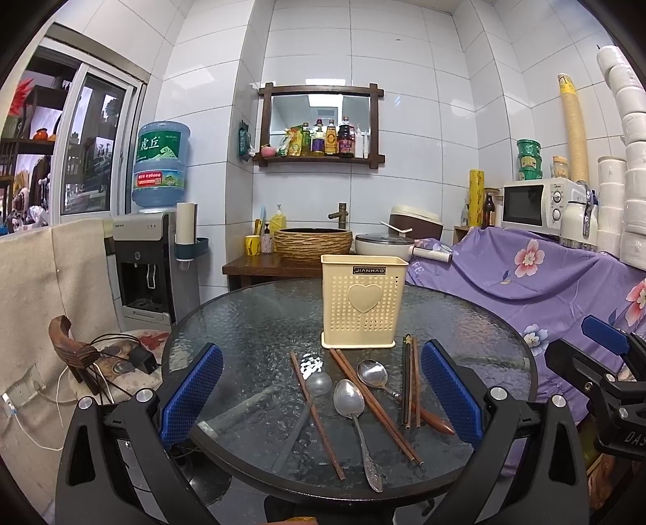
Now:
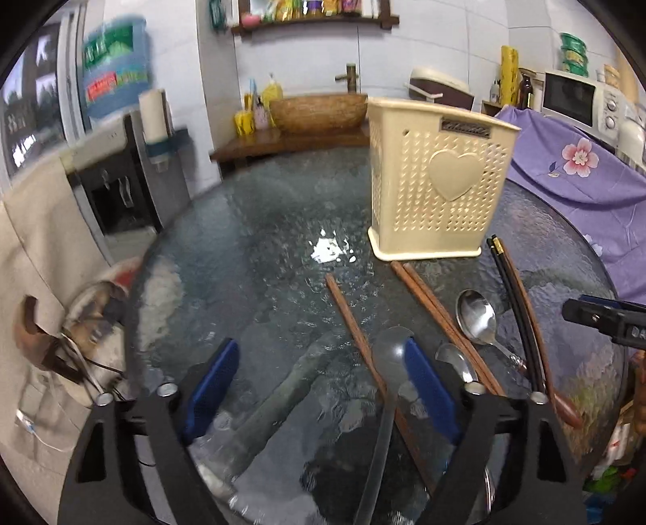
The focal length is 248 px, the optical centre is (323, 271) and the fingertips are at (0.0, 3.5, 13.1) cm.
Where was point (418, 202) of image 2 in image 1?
[344, 314]
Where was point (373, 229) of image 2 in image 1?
[324, 333]
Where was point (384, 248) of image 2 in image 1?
[327, 341]
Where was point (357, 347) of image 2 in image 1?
[299, 384]
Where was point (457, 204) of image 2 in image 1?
[369, 314]
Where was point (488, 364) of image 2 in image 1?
[375, 396]
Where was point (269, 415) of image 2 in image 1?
[233, 416]
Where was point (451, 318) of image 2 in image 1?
[356, 374]
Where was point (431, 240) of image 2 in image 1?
[356, 337]
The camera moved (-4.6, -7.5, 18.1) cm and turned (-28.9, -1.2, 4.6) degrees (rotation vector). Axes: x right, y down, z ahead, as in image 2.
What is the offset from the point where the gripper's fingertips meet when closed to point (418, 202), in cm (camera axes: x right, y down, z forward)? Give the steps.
In image 1: (344, 314)
Lens distortion: too large to triangulate
Depth ≈ 21.0 cm
Right of the camera ≈ 8.8 cm
Down from the camera ≈ -6.4 cm
From the fingertips = (right, down, depth) − fingertips = (8.8, -6.4, 21.0) − (0.0, 3.5, 13.1) = (8.8, -9.9, 7.9) cm
Between the fingers? no
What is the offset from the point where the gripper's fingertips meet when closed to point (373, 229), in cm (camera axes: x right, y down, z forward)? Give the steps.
In image 1: (324, 333)
Lens distortion: small
Corrected for the turn = (324, 333) rotated by (28.9, 1.2, -4.6) degrees = (329, 205)
Disparity in x = 329 − 373 = -44 px
Pixels from centre = 329 − 323 = 6 px
Depth = (focal length × move right − pixels from centre × move ahead) ÷ disparity = (248 × (-4.6) − 6 × 18.1) ÷ (-44) = (-1140.8 − 108.6) ÷ (-44) = -1249.4 ÷ (-44) = 28.4 cm
Right of the camera ≈ 5.9 cm
Down from the camera ≈ -4.9 cm
From the fingertips = (right, down, depth) − fingertips = (5.9, -4.9, 28.4) − (0.0, 3.5, 13.1) = (5.9, -8.4, 15.3) cm
Between the fingers? no
